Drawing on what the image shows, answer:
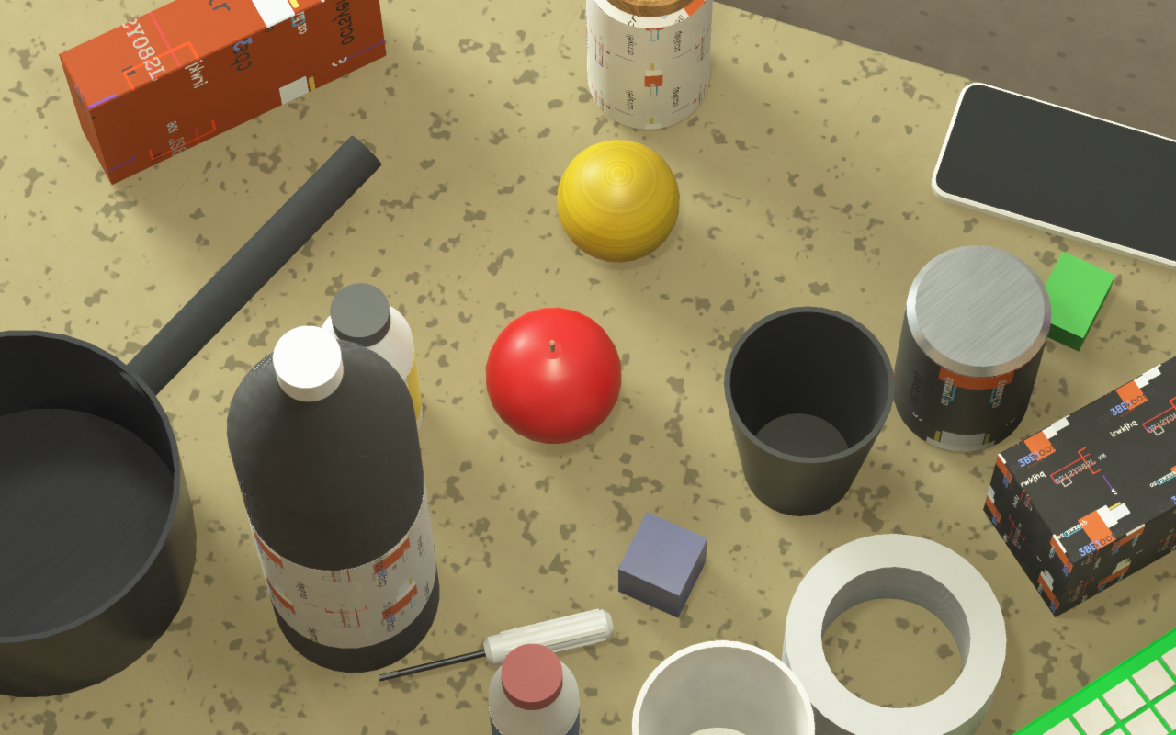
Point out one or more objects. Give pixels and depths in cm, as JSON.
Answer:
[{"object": "ball", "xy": [618, 200], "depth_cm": 183.0}]

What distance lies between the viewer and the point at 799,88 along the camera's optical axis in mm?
1927

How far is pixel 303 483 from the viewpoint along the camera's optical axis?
1.569 m

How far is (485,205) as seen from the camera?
1.900 metres

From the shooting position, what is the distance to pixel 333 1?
1.856 meters

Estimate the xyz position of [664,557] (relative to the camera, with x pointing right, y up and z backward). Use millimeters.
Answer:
(40, -98, -1779)

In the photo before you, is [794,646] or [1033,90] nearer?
[794,646]

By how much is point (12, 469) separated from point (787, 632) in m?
0.426

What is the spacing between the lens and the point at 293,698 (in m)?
1.787

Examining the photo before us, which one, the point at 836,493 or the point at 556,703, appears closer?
the point at 556,703

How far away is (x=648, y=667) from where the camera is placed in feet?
5.880

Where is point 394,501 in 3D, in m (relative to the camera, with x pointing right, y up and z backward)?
(-0.091, -0.063, -1.608)

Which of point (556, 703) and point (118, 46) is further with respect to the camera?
point (118, 46)

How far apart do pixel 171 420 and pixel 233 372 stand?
4.3 centimetres

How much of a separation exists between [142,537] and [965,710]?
1.453ft

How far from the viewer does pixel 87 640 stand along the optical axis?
172.9 cm

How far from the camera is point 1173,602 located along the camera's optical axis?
1804 mm

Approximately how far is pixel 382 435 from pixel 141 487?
0.297m
